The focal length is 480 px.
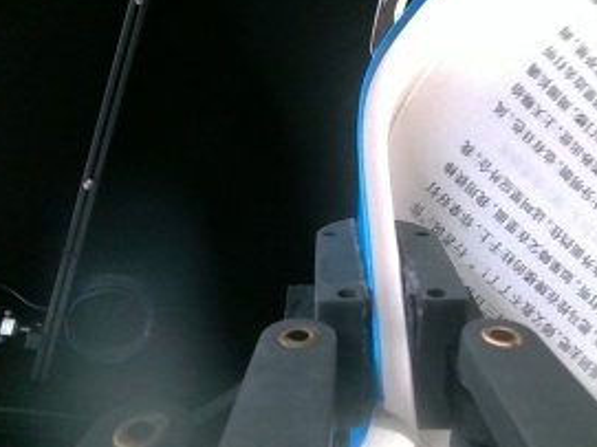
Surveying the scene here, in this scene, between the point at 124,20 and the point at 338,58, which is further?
the point at 338,58

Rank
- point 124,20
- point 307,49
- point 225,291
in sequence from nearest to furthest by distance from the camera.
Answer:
point 124,20 → point 307,49 → point 225,291

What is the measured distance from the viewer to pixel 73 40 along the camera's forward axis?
1.05m

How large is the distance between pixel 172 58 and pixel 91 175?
12.76 inches

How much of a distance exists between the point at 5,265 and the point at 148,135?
44.5 centimetres

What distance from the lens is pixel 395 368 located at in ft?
0.29

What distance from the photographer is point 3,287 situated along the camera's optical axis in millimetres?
1157

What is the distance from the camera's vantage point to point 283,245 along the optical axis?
1.32m

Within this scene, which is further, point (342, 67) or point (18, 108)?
point (342, 67)

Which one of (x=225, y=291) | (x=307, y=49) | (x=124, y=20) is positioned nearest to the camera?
(x=124, y=20)

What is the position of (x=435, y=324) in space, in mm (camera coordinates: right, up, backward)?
(25, -18, -84)

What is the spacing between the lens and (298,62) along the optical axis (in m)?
1.18

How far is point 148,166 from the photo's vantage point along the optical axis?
1.16m

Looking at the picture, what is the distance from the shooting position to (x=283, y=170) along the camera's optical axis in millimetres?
1256

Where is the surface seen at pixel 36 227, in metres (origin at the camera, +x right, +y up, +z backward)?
(-0.599, -0.011, -1.141)

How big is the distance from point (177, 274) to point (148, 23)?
1.957 feet

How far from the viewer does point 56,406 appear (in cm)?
117.0

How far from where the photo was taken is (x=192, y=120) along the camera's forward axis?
1.16 m

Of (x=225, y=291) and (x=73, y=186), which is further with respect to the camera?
(x=225, y=291)

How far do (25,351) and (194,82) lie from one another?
77.0cm

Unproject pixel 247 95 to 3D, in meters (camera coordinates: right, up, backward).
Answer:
(-0.119, 0.309, -1.175)

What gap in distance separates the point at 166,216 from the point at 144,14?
1.508ft

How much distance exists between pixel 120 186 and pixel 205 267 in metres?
0.29
